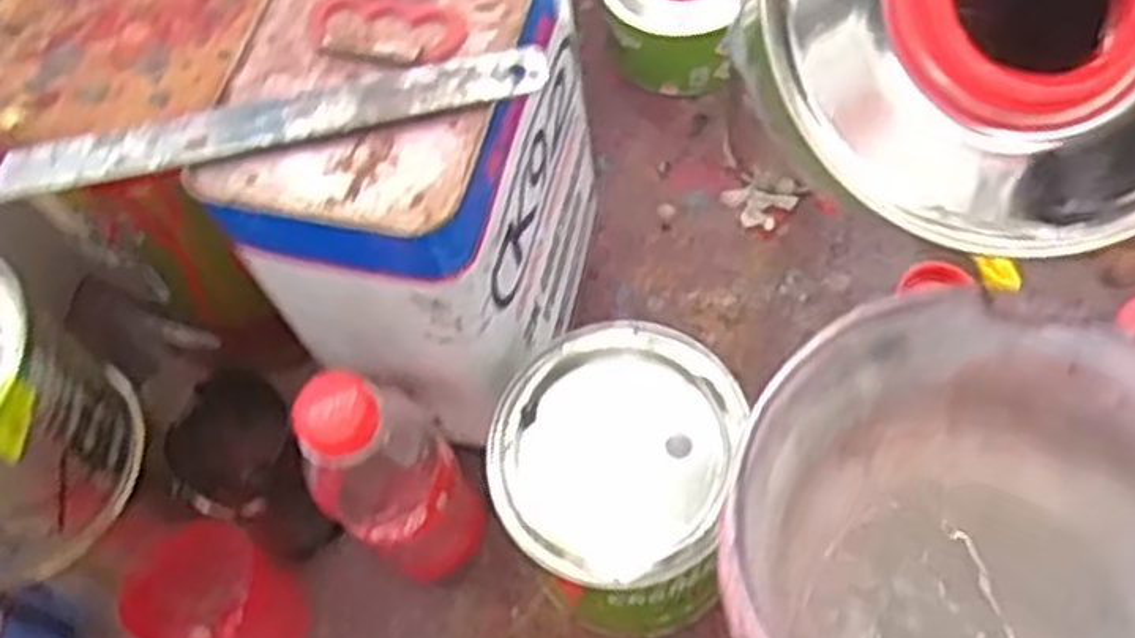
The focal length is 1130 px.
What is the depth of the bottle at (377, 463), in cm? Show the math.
Edge pixels: (299, 390), (469, 562)
True size ≈ 10.4 cm
Size in the image = √((469 − 299)² + (562 − 390)²) = 242 px
Distance = focal length × true size / size in the image = 1130 × 10.4 / 242 = 48.6 cm
